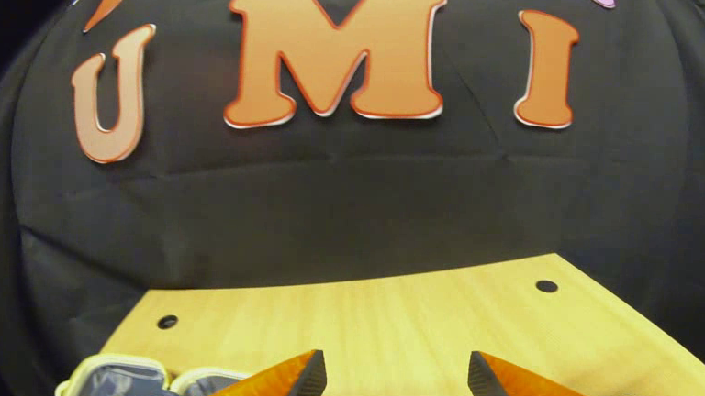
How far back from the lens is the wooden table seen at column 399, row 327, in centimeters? Looks like 48.4 cm.
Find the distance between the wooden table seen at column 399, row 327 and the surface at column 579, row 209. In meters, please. That's roughly 0.563 m.
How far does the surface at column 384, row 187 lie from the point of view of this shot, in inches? Roughly 21.8 in.
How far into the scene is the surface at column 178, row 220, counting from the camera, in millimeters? Roughly 569 mm.
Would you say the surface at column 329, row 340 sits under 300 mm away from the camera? No.
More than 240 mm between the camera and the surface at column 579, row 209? Yes.
